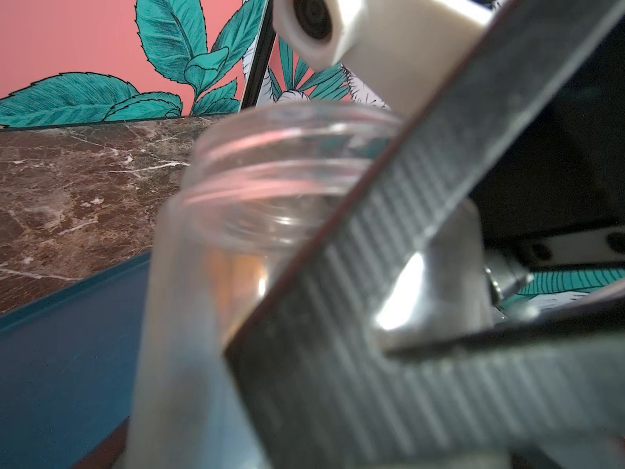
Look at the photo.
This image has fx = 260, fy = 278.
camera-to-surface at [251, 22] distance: 0.65 m
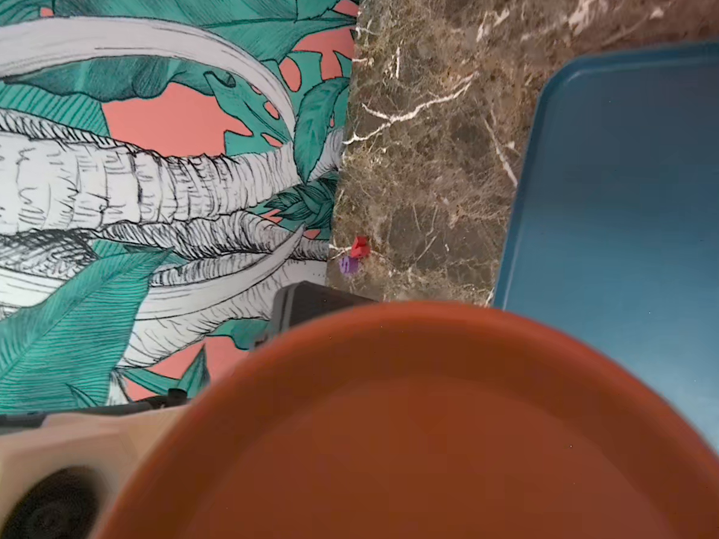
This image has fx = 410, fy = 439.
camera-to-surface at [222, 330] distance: 0.70 m
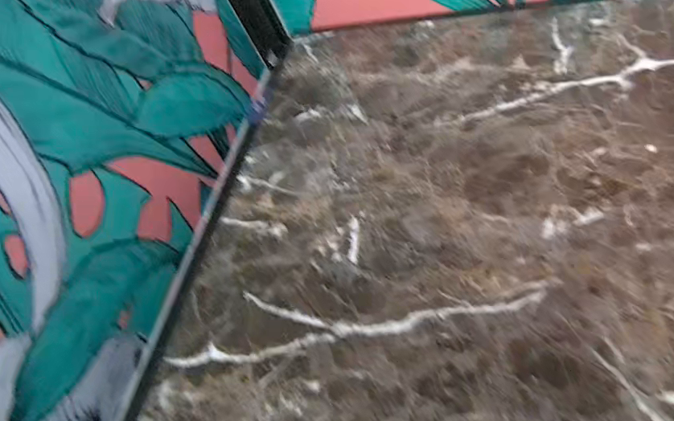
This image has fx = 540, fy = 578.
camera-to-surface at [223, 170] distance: 0.59 m
